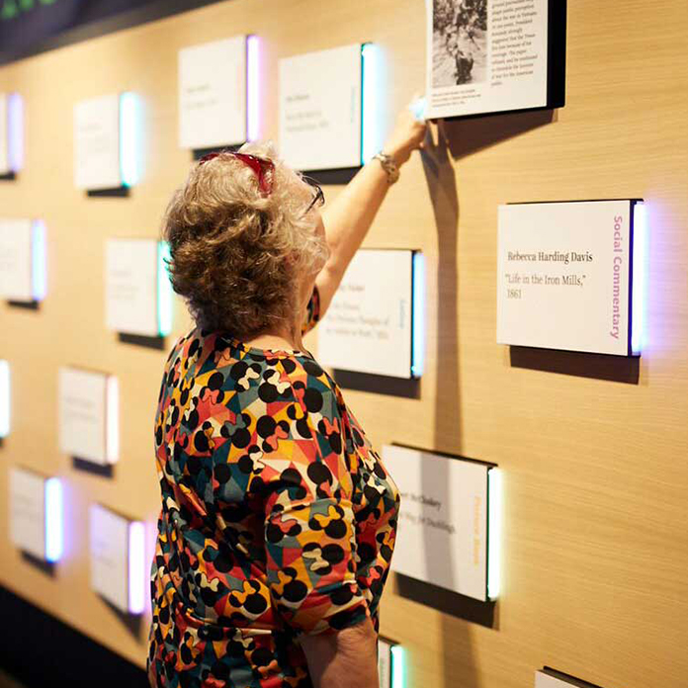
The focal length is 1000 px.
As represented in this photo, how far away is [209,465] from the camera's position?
1.53m

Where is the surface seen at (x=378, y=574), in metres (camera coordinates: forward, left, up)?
(1.61, -0.05, -0.37)

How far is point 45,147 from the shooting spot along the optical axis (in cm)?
380

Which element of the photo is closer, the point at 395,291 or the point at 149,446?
the point at 395,291

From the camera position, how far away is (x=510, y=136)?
203 cm

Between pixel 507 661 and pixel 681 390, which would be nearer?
pixel 681 390

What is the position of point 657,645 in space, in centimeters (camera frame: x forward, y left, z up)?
(183, -57, -55)

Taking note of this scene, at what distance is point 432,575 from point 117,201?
1770 millimetres

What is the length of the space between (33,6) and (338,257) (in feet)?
7.97

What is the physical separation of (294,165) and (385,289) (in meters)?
0.47

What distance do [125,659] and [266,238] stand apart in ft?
7.68

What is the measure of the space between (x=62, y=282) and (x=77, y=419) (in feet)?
1.73

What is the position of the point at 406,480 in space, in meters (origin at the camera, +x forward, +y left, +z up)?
(2.32, -0.15, -0.32)

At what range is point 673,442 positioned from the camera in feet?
5.82

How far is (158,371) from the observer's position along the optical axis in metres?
3.20

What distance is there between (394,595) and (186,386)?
3.36ft

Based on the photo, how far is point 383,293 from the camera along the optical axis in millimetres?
2354

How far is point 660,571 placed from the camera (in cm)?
182

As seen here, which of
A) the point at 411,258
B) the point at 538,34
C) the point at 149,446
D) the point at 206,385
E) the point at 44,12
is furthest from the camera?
the point at 44,12

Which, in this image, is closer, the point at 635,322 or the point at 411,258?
the point at 635,322

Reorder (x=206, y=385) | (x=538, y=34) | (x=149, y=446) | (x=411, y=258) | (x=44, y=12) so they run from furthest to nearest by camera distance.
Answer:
(x=44, y=12) → (x=149, y=446) → (x=411, y=258) → (x=538, y=34) → (x=206, y=385)

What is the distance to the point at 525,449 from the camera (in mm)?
2051

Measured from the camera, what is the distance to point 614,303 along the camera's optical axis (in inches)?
71.8
